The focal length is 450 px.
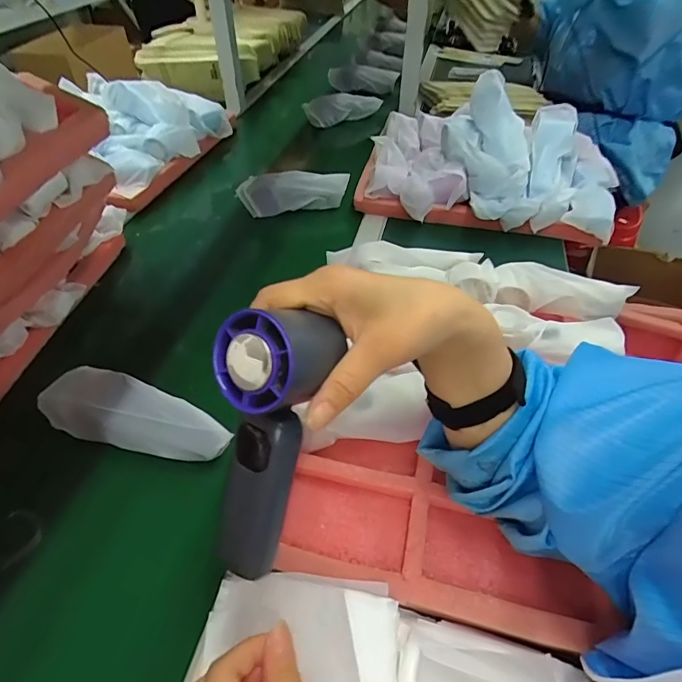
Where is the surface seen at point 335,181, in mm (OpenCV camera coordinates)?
(-10, -283, 795)

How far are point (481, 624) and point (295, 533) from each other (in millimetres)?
164

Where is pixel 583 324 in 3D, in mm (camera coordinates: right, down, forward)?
(289, -20, 534)

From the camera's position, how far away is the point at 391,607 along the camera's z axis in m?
0.334

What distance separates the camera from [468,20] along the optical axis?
3.536 feet

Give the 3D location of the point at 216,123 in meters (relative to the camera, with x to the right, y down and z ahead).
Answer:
(-0.259, -0.453, 0.933)

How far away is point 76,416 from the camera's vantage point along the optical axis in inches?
17.80

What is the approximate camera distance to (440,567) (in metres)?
0.380

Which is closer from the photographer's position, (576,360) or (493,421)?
(493,421)

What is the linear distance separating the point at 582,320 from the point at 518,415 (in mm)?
302

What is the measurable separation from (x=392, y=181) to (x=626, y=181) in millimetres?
860

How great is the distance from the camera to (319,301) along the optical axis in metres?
0.247

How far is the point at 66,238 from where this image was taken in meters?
0.573

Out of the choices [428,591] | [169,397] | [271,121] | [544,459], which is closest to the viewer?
[544,459]

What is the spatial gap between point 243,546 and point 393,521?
0.184 m

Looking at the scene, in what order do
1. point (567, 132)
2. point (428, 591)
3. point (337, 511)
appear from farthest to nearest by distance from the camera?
point (567, 132), point (337, 511), point (428, 591)

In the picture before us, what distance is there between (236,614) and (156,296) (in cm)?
59.5

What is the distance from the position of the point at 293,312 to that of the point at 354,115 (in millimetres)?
1020

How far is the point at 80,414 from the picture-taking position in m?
0.449

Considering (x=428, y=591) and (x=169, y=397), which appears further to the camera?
(x=169, y=397)

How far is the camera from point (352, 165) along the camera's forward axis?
3.737ft

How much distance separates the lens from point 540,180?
72.2 centimetres

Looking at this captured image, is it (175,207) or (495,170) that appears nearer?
(495,170)
